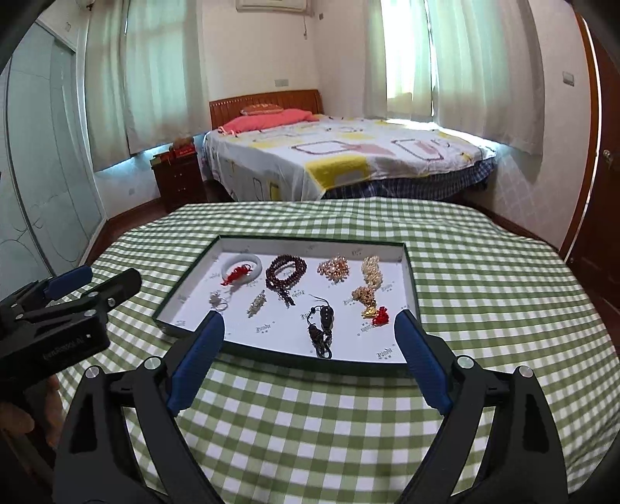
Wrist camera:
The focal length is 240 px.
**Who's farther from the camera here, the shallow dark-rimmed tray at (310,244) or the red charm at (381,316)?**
the shallow dark-rimmed tray

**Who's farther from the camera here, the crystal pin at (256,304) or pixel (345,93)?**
pixel (345,93)

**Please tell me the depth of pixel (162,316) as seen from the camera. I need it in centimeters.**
27.9 centimeters

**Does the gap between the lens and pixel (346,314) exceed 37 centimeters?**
nope

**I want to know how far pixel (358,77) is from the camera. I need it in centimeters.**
195.6 centimeters

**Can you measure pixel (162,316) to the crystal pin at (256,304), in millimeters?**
139 millimeters

